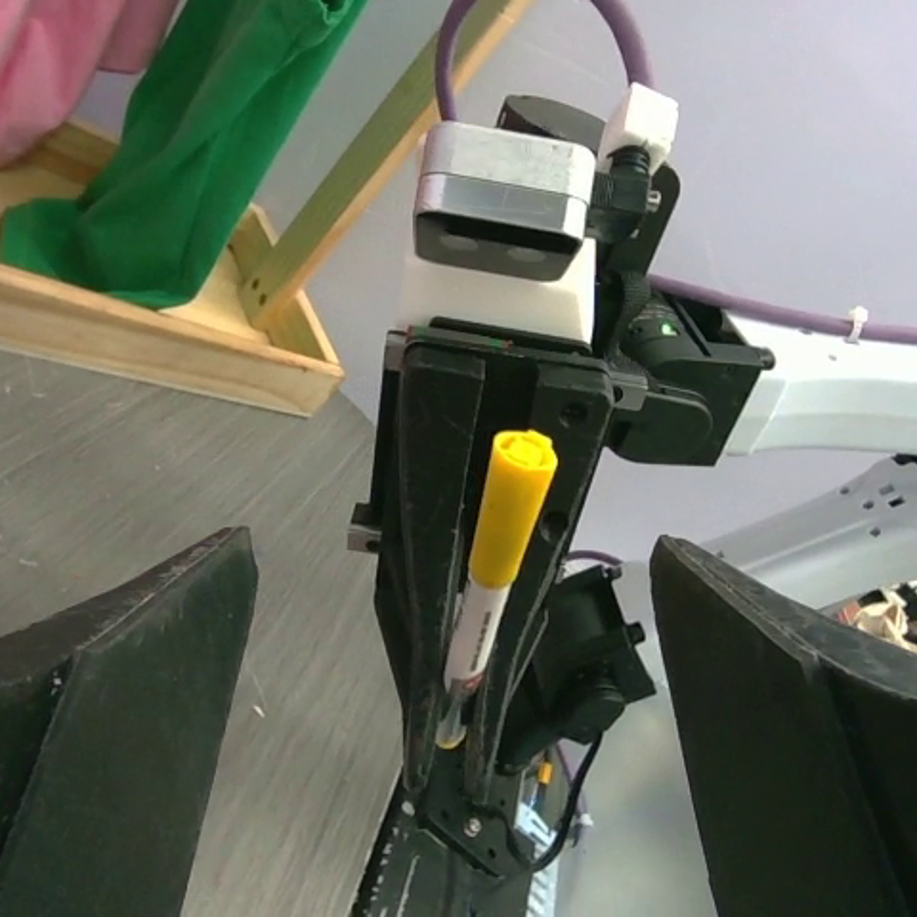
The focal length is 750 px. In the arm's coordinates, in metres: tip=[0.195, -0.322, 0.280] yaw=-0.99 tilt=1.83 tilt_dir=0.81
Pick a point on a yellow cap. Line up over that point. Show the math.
Yellow cap: at (520, 469)
Spot straight below the gripper: (451, 546)
Error right in the image ≈ -0.003 m
Error up in the image ≈ -0.003 m
Image right, in the arm's axes = (cos(yaw), sin(yaw)) = (cos(-0.99), sin(-0.99)) = (0.549, -0.836)
Image up, in the arm's axes = (-sin(yaw), cos(yaw)) = (0.836, 0.549)
Move = error right × image right + error up × image up = -0.003 × (0.549, -0.836) + (-0.003) × (0.836, 0.549) = (-0.004, 0.001) m
Target = tip + move = (0.195, -0.322) + (-0.004, 0.001) = (0.191, -0.321) m
Distance to move = √((-0.004)² + 0.001²) = 0.004 m
Lined up already (within 0.02 m)? 0.004 < 0.02, so yes
